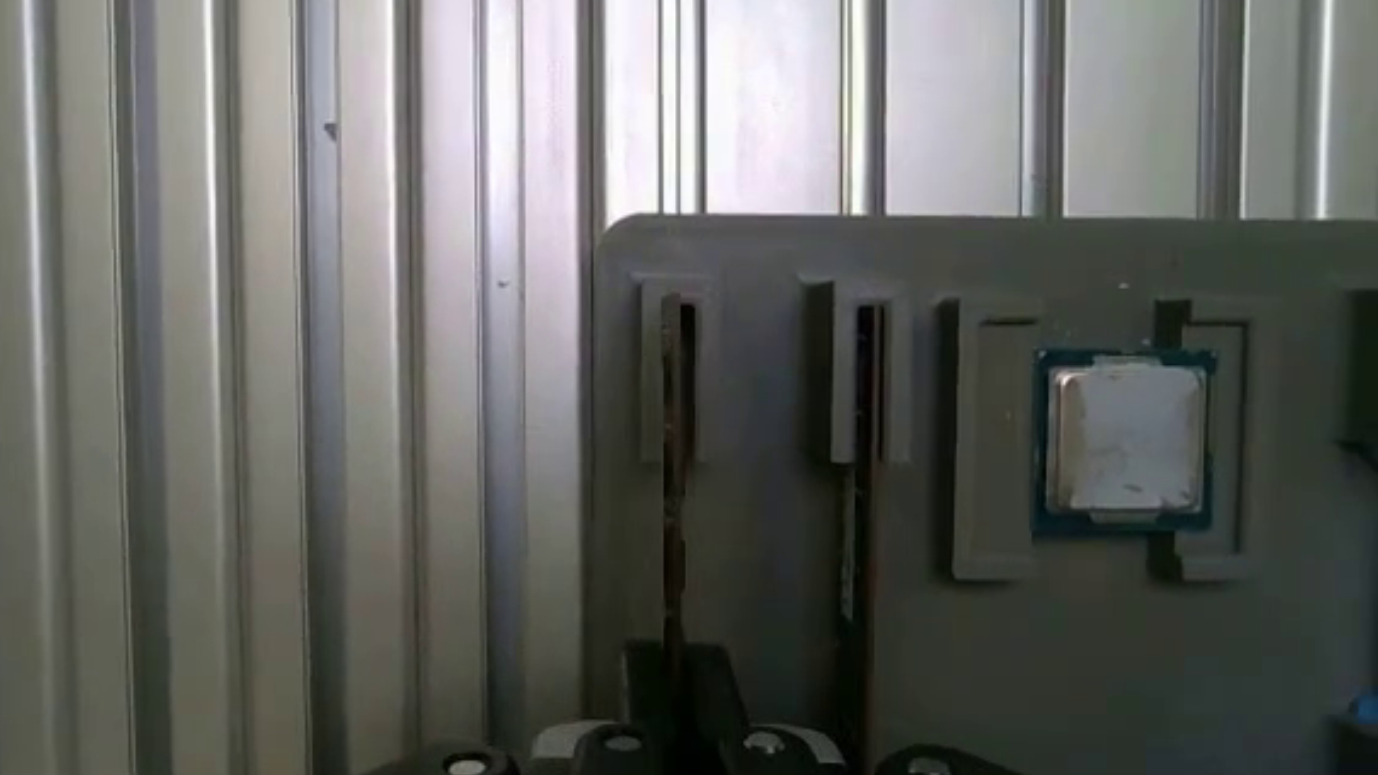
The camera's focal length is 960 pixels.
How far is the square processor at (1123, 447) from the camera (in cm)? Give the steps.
Physical size ≈ 3.6 cm
Opposite edges: (1122, 532), (1125, 355)
Size in pixels = √((1125 - 1122)² + (532 - 355)²) = 177 px
Distance = focal length × physical size / size in pixels = 960 × 3.6 / 177 = 19.5 cm
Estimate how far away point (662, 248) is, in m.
0.200
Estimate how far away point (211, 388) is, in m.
0.209
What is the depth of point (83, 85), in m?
0.206
